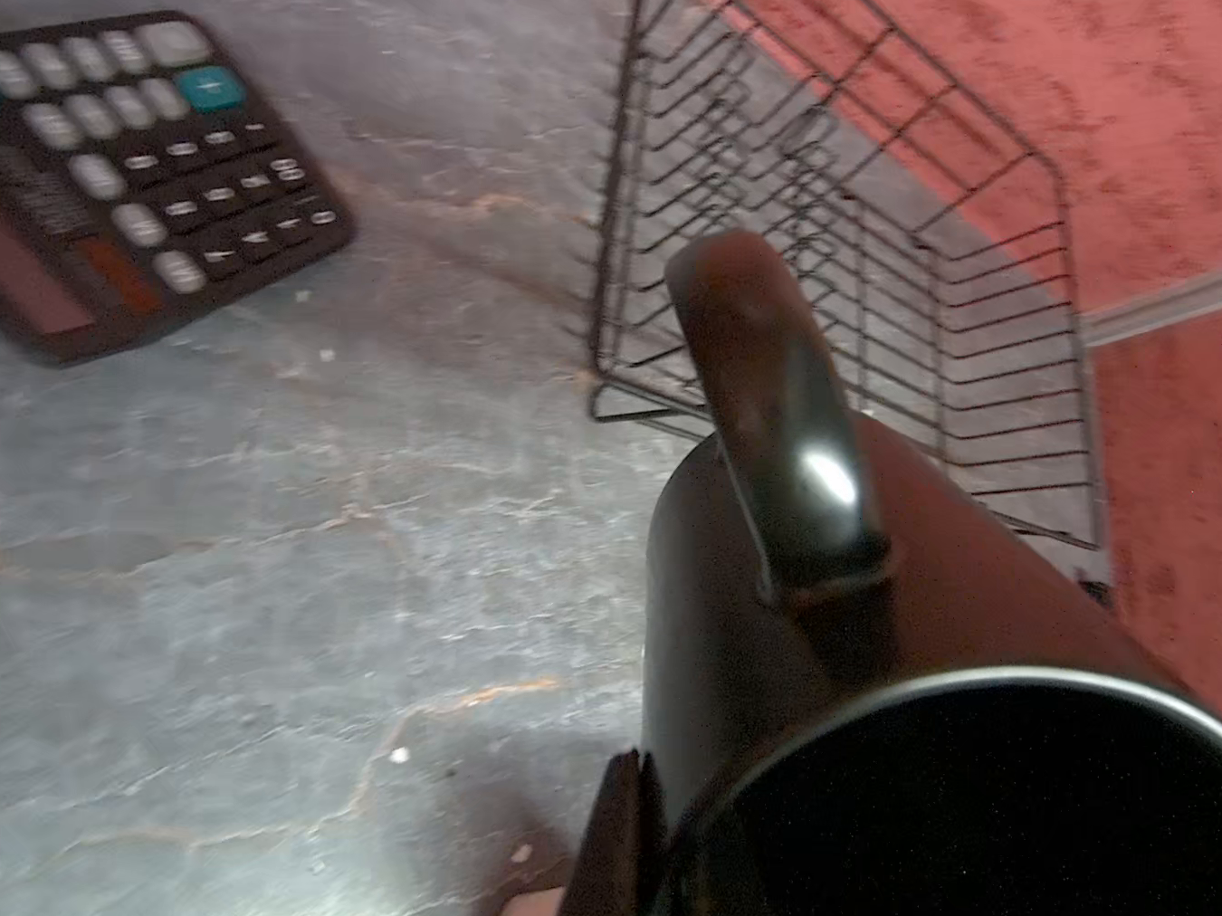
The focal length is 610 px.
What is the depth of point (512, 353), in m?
0.356
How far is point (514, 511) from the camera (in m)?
0.339
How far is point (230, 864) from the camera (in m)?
0.245
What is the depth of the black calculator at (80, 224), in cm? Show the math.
True size ≈ 13.4 cm
Endpoints: (61, 25), (93, 355)
Size in the image = √((93 - 61)² + (355 - 25)²) = 332 px
Depth = focal length × true size / size in the image = 610 × 13.4 / 332 = 24.6 cm
